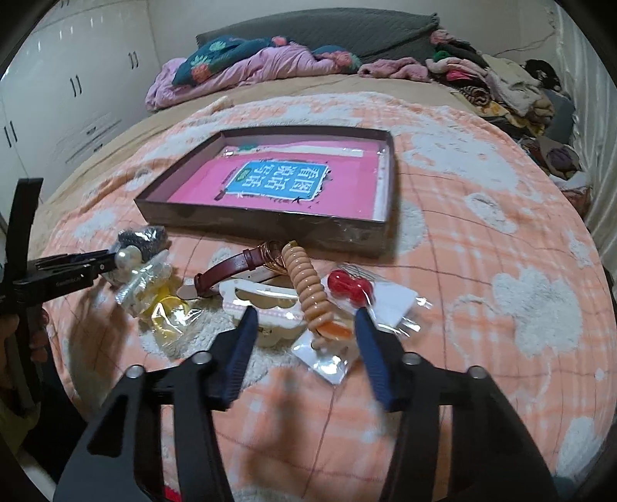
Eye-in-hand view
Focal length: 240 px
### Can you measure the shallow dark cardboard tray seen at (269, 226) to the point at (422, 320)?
Best guess: 0.147m.

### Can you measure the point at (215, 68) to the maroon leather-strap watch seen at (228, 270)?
Best guess: 1.567m.

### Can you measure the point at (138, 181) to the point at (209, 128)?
Best guess: 0.255m.

